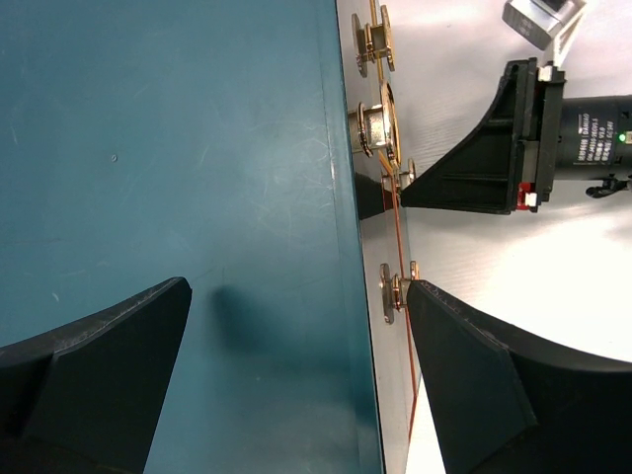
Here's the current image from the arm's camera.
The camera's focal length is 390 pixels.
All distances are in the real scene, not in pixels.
Judging from the image, how far is pixel (531, 306) from pixel (232, 291)?
Approximately 27.9 centimeters.
For this image, is pixel (183, 256) less than 8 centimeters away from the camera? (Y/N)
N.
Which one is deeper in the image, pixel (531, 306) or pixel (232, 291)?
Pixel (531, 306).
